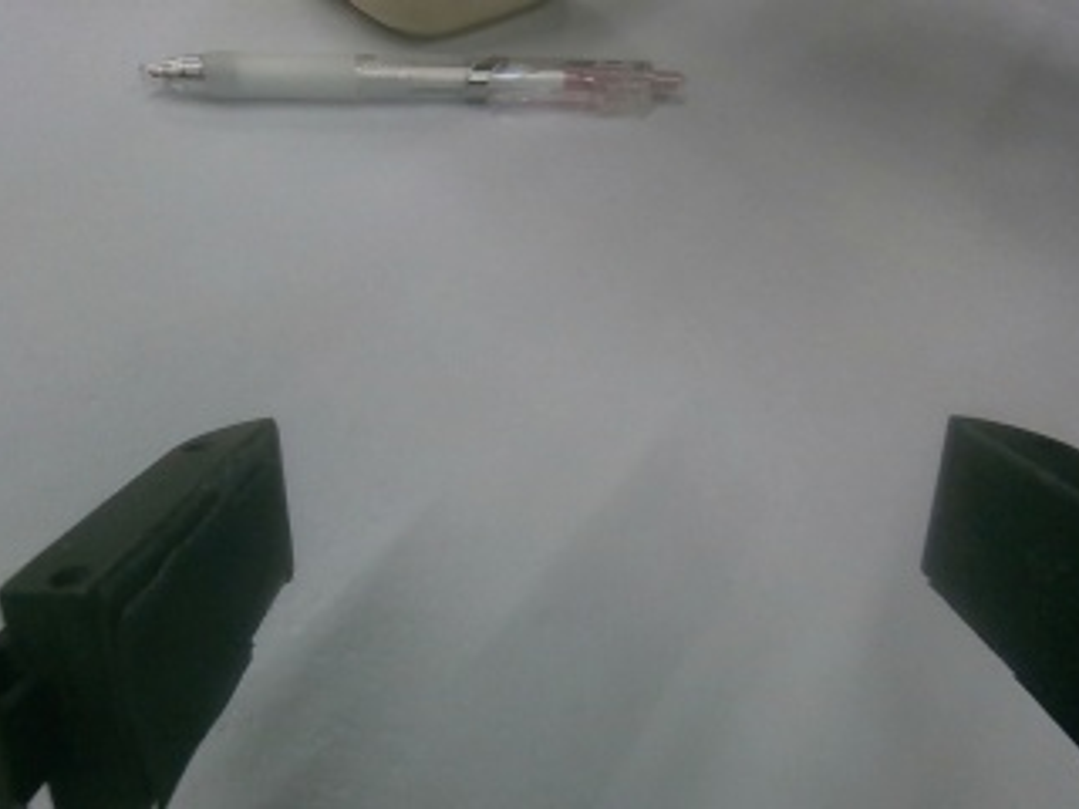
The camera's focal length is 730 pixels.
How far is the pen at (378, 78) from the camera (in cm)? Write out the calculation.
Real span ≈ 15.2 cm
Edge pixels: (143, 70), (678, 89)
Span in pixels = √((678 − 143)² + (89 − 70)²) = 535 px
Distance = focal length × real span / span in pixels = 730 × 15.2 / 535 = 20.7 cm
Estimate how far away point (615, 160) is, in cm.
20.4
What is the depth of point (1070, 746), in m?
0.129
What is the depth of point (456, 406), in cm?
15.0
